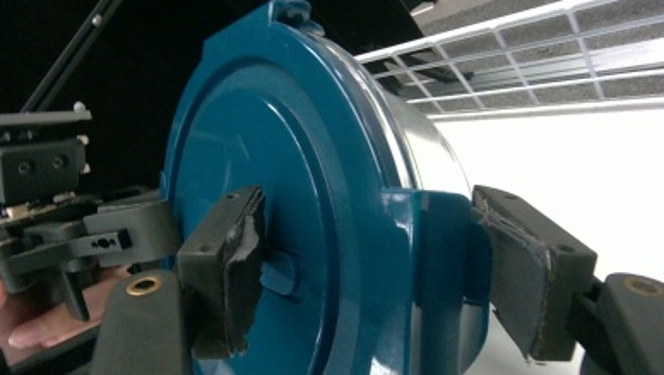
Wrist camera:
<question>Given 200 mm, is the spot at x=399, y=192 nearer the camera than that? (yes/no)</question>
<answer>Yes</answer>
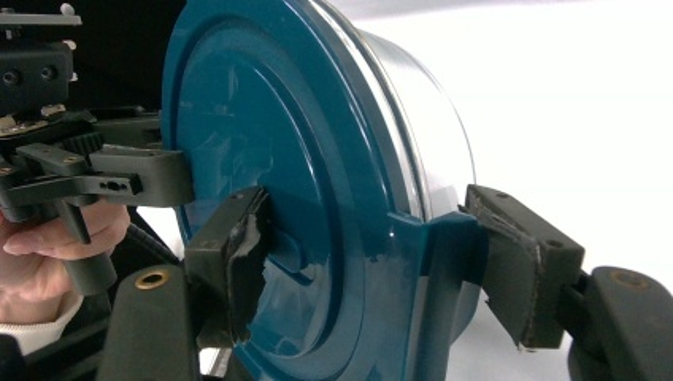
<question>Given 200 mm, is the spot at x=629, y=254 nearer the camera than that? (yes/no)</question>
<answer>Yes</answer>
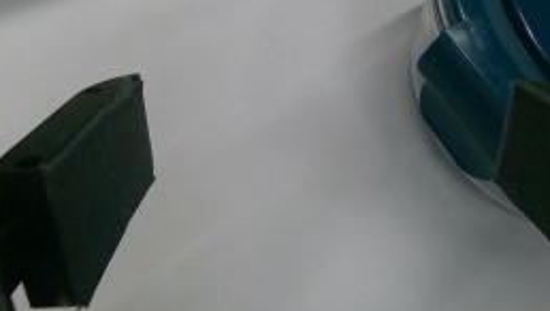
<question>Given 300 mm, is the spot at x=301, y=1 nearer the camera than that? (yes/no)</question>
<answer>Yes</answer>
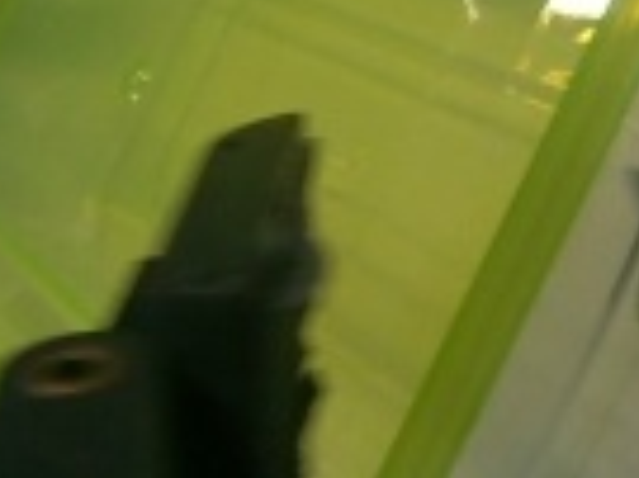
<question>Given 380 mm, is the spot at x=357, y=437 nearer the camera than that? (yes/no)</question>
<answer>Yes</answer>
